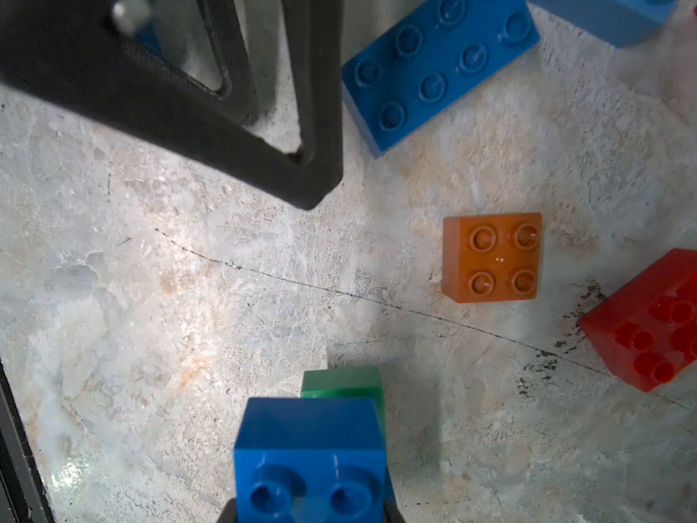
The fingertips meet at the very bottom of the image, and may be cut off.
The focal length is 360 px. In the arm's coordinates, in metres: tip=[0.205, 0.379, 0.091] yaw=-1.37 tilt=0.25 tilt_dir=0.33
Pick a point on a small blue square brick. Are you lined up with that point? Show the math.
Small blue square brick: at (620, 17)
Going straight down, the gripper lands at: (303, 519)
Error right in the picture ≈ 0.108 m
Error up in the picture ≈ 0.139 m
Picture right, in the arm's axes = (cos(yaw), sin(yaw)) = (cos(-1.37), sin(-1.37)) = (0.199, -0.980)
Picture up, in the arm's axes = (-sin(yaw), cos(yaw)) = (0.980, 0.199)
Move = error right * picture right + error up * picture up = 0.108 * (0.199, -0.980) + 0.139 * (0.980, 0.199) = (0.158, -0.078) m
Goal = tip + move = (0.205, 0.379) + (0.158, -0.078) = (0.363, 0.301) m
Distance to move = sqrt(0.158^2 + (-0.078)^2) = 0.176 m
Lined up (within 0.02 m)? 0.176 >= 0.02, so no
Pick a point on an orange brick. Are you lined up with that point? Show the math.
Orange brick: at (491, 246)
Going straight down, the gripper lands at: (303, 519)
Error right in the picture ≈ 0.068 m
Error up in the picture ≈ 0.064 m
Picture right, in the arm's axes = (cos(yaw), sin(yaw)) = (cos(-1.37), sin(-1.37)) = (0.199, -0.980)
Picture up, in the arm's axes = (-sin(yaw), cos(yaw)) = (0.980, 0.199)
Move = error right * picture right + error up * picture up = 0.068 * (0.199, -0.980) + 0.064 * (0.980, 0.199) = (0.076, -0.054) m
Goal = tip + move = (0.205, 0.379) + (0.076, -0.054) = (0.281, 0.325) m
Distance to move = sqrt(0.076^2 + (-0.054)^2) = 0.093 m
Lined up (within 0.02 m)? 0.093 >= 0.02, so no
